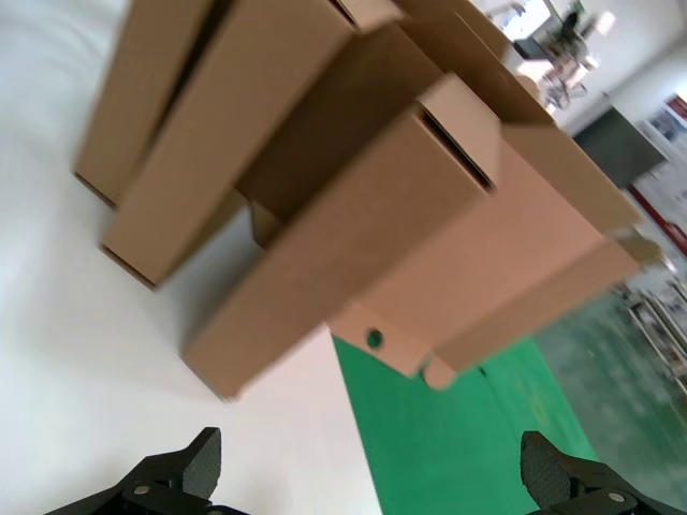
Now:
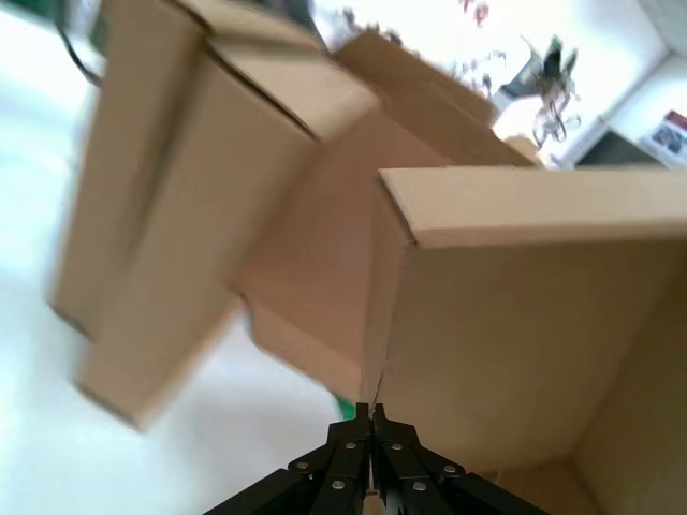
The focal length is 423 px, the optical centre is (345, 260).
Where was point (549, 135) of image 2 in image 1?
[552, 100]
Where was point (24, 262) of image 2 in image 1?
[48, 129]
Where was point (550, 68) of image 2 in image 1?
[566, 29]
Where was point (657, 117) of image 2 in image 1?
[659, 101]
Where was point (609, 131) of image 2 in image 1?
[611, 108]
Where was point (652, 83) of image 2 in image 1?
[662, 65]
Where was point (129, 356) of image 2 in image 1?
[156, 221]
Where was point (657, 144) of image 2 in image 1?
[654, 128]
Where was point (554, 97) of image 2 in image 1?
[564, 61]
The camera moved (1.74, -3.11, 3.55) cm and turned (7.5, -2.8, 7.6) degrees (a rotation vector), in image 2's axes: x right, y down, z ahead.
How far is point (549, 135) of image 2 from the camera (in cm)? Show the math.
Match in image 1: (552, 100)
Lens distortion: small
Corrected for the turn = (552, 100) rotated by (-7.5, 2.8, -7.6) degrees = (549, 131)
Parallax in y = 131 - 135 = -4 px, too small to triangulate
Depth ≈ 292.7 cm
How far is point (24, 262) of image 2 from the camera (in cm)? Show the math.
Match in image 1: (48, 129)
Lens distortion: small
Corrected for the turn = (48, 129) rotated by (-7.5, 2.8, -7.6) degrees = (74, 227)
Parallax in x = 74 - 24 = 50 px
Pixels from centre = 74 - 345 = -271 px
Depth = (focal length · move right - pixels from centre · move ahead) / parallax = (423 · 1.74 - (-271) · 3.55) / 50 = (736.02 - (-962.05)) / 50 = 1698.07 / 50 = 34.0 cm
